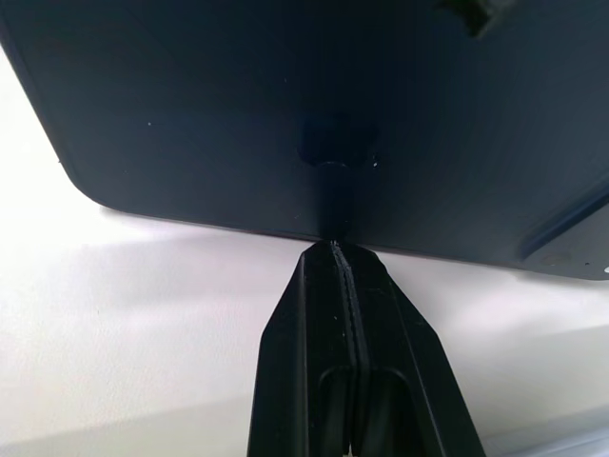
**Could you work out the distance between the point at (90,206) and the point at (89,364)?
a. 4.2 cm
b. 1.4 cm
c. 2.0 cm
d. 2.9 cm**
a.

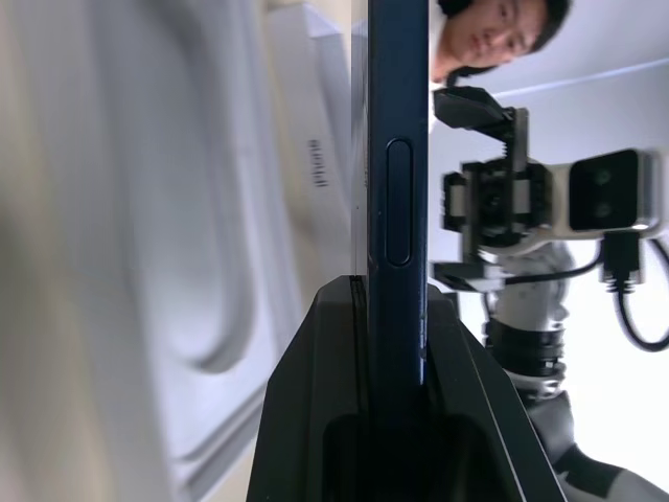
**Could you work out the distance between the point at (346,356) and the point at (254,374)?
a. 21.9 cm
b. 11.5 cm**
b.

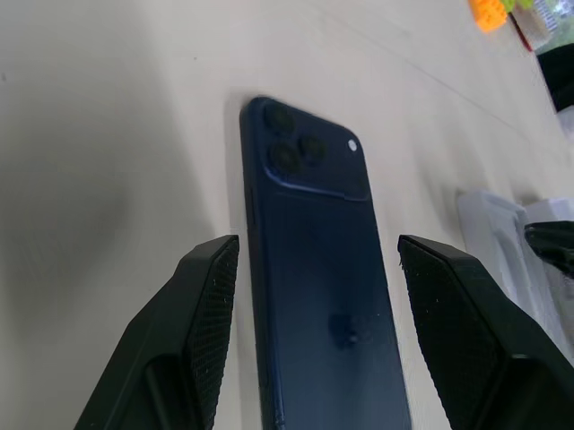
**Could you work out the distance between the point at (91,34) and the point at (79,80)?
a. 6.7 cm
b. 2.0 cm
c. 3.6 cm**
b.

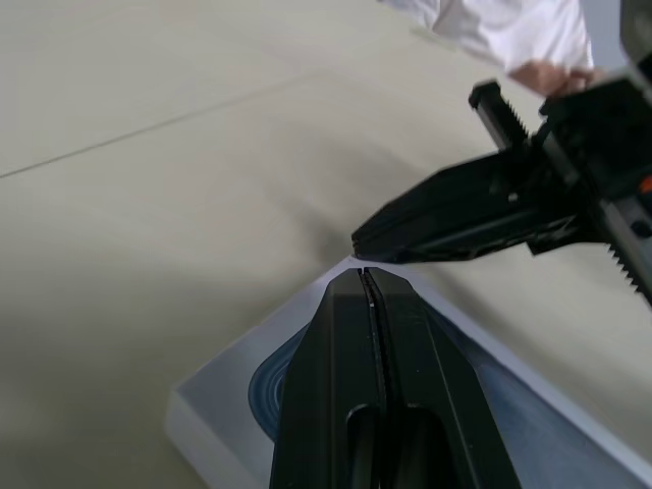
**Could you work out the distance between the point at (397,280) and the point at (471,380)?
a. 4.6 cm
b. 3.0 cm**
b.

